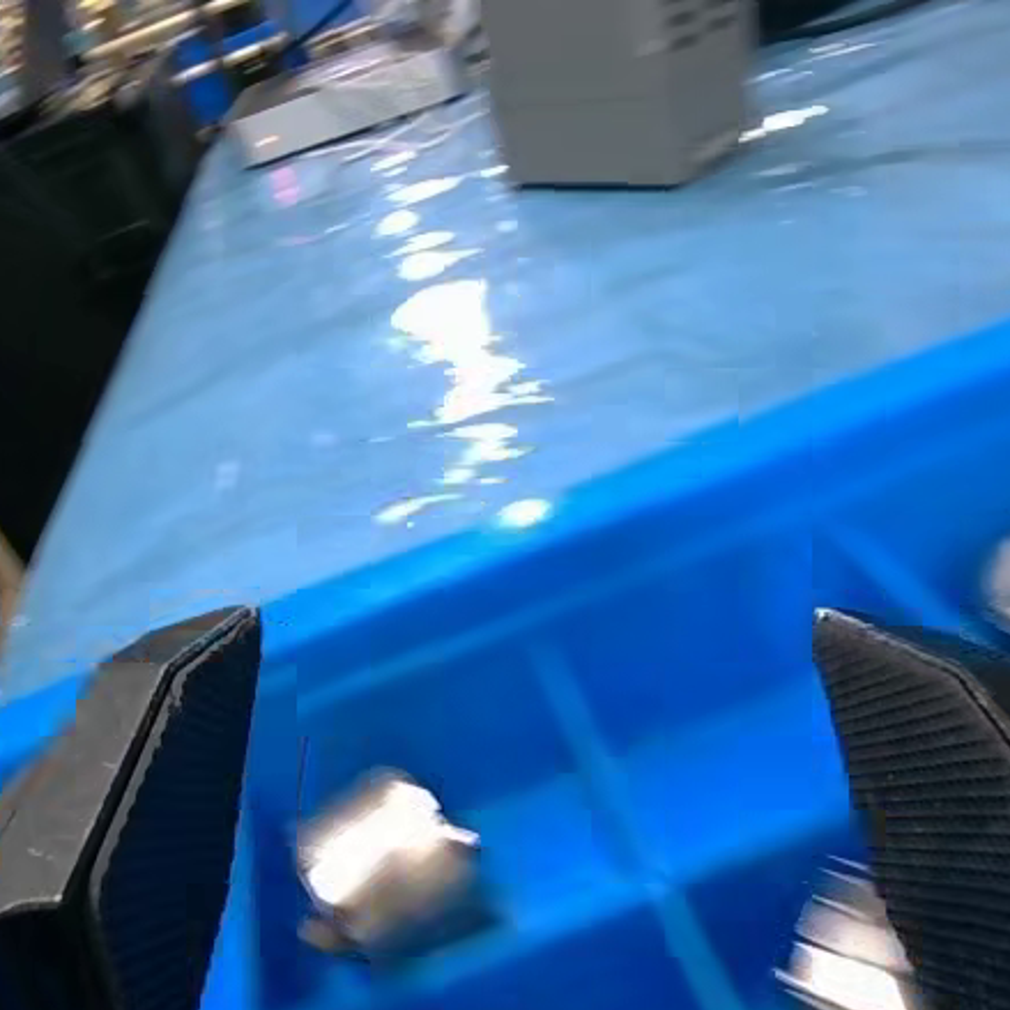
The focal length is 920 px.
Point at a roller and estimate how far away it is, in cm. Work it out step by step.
Position in the image: (376, 850)
Endpoints: (390, 768), (397, 962)
Size in the image = √((397 - 390)² + (962 - 768)²) = 194 px
Physical size ≈ 2.9 cm
Distance = focal length · physical size / size in the image = 920 · 2.9 / 194 = 13.8 cm
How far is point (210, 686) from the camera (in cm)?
8.6
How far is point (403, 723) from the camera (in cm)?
14.5
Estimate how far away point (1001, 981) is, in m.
0.070
